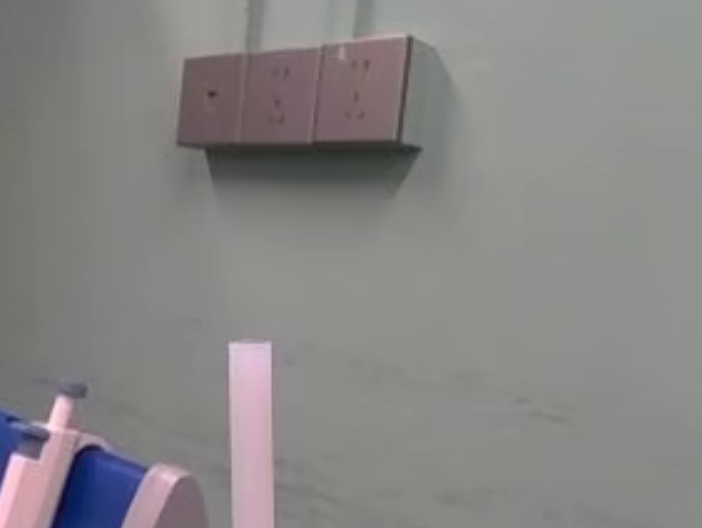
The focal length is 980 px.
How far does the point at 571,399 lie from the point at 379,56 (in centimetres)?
31.2

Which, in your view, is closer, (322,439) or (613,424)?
(613,424)

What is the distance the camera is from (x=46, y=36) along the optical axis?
1.160m

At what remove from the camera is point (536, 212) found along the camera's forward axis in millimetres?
772

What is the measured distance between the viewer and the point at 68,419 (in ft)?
1.624

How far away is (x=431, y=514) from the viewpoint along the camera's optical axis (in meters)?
0.804

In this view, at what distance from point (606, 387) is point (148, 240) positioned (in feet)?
1.657

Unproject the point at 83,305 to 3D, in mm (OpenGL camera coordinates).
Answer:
(-303, -46, -1085)

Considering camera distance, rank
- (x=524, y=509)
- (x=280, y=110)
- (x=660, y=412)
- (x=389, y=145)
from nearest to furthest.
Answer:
(x=660, y=412)
(x=524, y=509)
(x=389, y=145)
(x=280, y=110)

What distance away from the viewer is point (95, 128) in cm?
108.9

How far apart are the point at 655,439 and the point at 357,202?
0.314 meters

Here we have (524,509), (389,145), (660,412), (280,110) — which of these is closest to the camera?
(660,412)

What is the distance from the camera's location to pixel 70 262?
1.103 meters

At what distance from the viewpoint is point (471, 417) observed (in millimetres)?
790

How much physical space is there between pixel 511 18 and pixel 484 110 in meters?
0.072

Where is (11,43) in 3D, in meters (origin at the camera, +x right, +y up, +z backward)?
(-0.426, 0.279, -1.203)

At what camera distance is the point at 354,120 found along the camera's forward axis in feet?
2.742

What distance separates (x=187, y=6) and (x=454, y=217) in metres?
0.393

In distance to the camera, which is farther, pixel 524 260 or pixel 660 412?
pixel 524 260

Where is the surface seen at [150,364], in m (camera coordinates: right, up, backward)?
(-0.210, -0.106, -1.010)

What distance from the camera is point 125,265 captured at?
1.045m

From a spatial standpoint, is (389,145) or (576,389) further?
(389,145)

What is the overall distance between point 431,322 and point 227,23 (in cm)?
37.6
